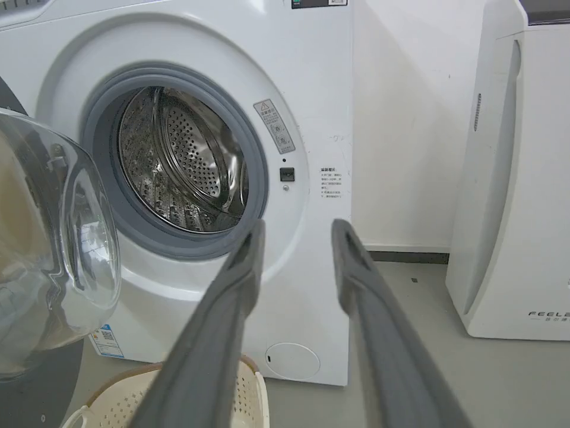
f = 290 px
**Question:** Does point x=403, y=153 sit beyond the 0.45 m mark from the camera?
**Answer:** yes

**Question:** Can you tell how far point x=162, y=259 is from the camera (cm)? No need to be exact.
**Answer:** 57 cm

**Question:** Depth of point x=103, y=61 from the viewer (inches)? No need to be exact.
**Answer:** 17 in

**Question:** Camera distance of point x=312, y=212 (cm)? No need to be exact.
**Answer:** 45 cm

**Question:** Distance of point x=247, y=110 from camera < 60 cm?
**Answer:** yes

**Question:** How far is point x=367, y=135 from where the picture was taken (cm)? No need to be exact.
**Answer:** 87 cm

